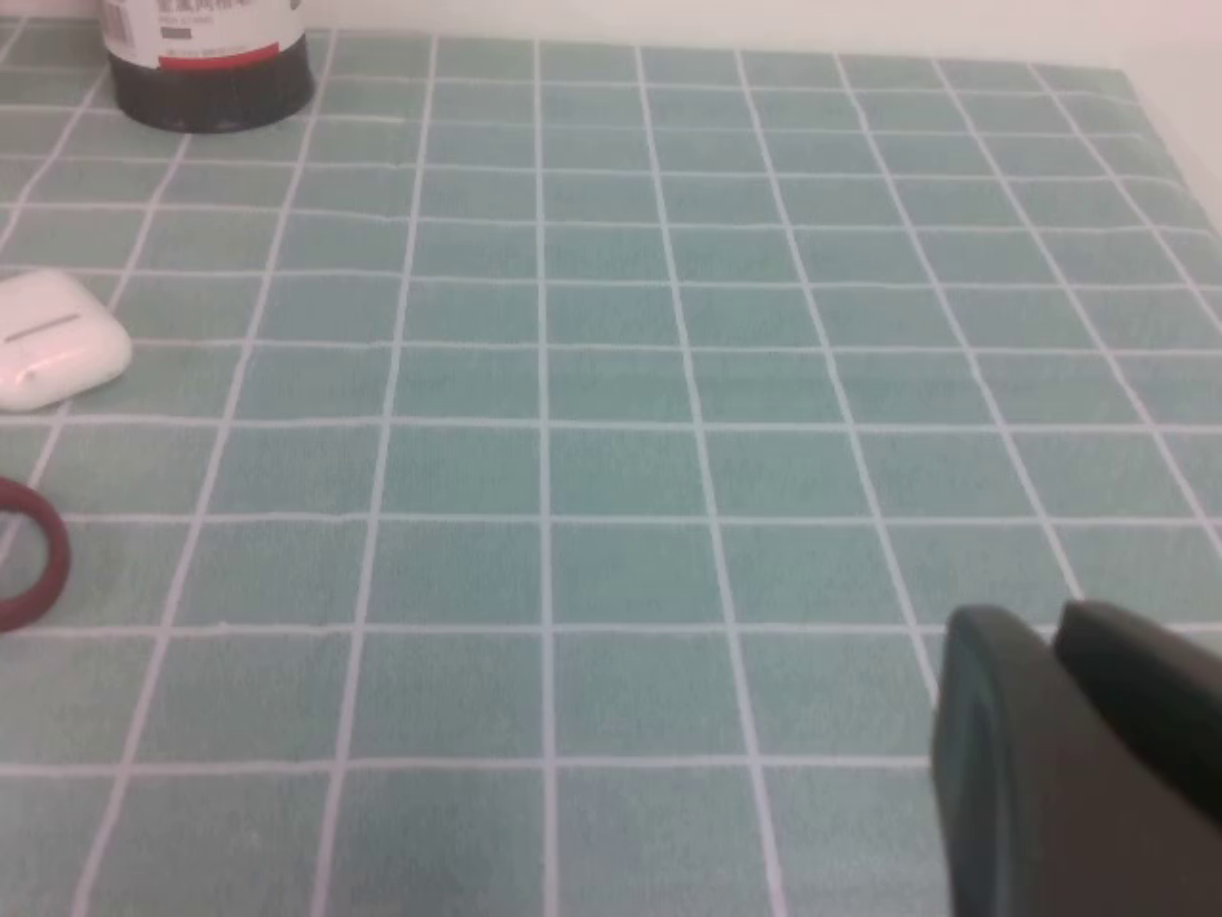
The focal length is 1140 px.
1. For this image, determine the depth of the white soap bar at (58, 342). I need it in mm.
334 mm from the camera.
